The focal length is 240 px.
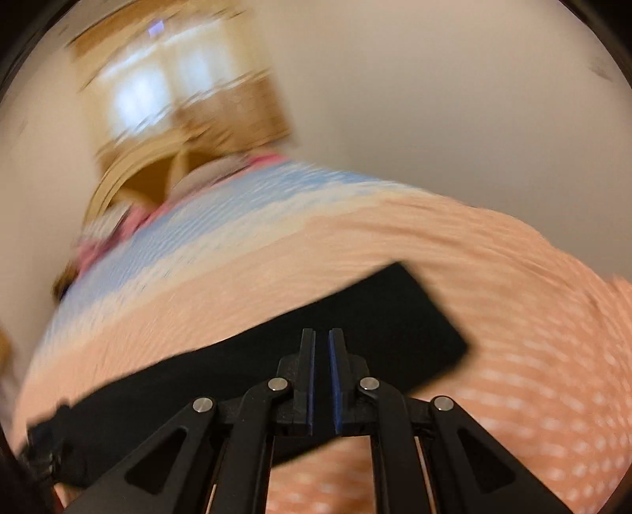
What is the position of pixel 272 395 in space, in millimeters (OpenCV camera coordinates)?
(-14, 39, 71)

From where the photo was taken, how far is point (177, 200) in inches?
49.14

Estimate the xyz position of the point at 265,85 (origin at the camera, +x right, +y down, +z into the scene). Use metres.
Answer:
(-0.401, -1.454, 1.441)

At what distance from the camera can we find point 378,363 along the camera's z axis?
0.160 meters

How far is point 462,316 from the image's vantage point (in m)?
0.176

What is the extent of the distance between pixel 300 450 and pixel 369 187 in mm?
483

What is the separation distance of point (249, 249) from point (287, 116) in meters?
1.754

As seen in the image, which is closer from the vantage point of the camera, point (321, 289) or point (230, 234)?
point (321, 289)

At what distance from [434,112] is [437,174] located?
32.9 cm

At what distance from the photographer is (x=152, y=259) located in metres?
0.569

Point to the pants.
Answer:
(375,312)

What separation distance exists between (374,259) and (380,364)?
0.467 ft

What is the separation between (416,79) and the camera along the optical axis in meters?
0.846

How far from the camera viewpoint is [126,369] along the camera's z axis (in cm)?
23.6

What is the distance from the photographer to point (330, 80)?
4.581 feet

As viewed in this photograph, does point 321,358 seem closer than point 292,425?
No

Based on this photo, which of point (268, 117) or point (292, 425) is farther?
point (268, 117)

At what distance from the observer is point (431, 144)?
1.002 metres
